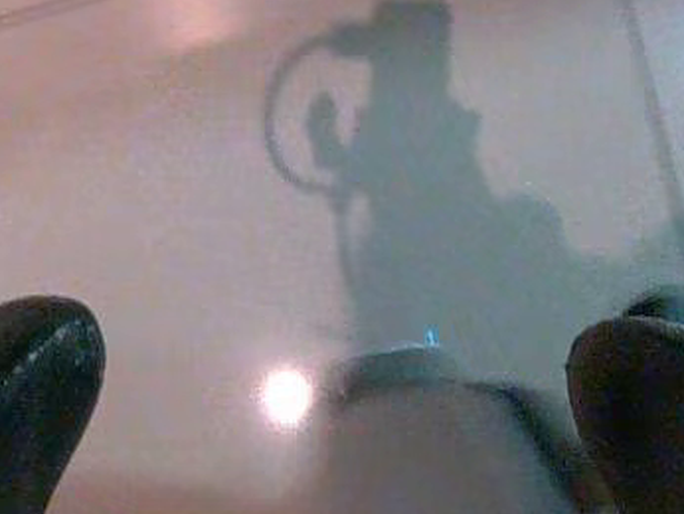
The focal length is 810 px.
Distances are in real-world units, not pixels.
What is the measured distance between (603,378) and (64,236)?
1.823 feet

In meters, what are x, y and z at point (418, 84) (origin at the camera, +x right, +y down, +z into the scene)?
(0.055, -0.128, 0.601)

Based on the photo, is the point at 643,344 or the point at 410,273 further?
the point at 410,273

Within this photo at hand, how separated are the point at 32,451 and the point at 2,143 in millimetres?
572

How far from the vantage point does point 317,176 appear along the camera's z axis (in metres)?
0.600

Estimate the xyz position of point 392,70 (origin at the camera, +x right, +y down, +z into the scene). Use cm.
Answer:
(3.6, -13.8, 60.0)

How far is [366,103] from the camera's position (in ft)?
1.967

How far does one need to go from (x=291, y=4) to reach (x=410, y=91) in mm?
109

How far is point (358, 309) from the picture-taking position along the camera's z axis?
1.977 feet

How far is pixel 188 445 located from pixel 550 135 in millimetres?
358

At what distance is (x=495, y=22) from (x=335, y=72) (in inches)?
4.84

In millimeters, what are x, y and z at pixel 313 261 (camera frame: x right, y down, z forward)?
(-22, 4, 601)

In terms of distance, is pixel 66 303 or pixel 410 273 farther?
pixel 410 273

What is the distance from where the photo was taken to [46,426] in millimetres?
84

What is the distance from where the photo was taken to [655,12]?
0.610 m

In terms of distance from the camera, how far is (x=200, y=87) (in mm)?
594

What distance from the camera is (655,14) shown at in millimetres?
610

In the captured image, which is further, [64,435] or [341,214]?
[341,214]

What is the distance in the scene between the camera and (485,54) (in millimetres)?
602

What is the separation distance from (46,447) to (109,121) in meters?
0.544

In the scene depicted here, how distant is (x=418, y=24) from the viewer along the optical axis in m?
0.600
